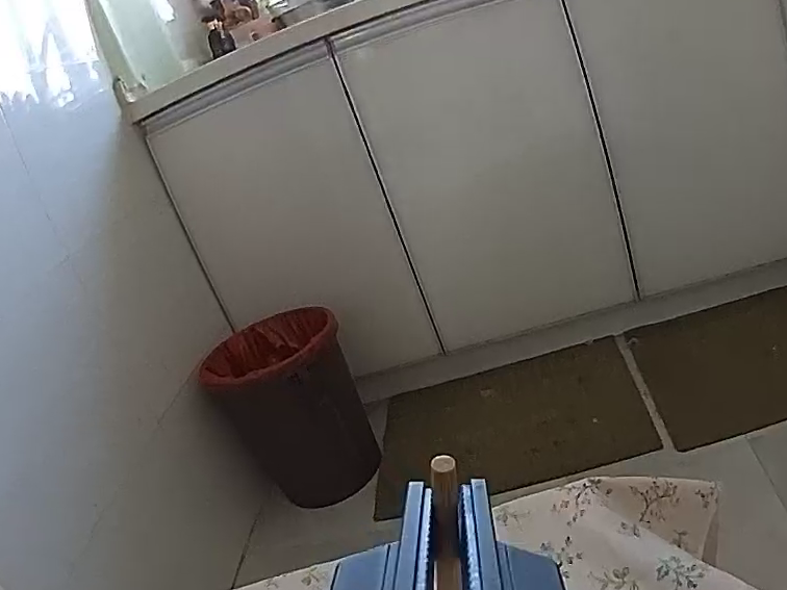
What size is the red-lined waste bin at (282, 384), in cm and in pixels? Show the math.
Physical size ~ 36.7 cm
Edge pixels: (258, 321), (320, 506)
Size in pixels = sqrt((320 - 258)**2 + (506 - 321)**2) = 195 px
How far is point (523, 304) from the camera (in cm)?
124.7
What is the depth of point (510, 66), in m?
1.018
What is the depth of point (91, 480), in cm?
75.8
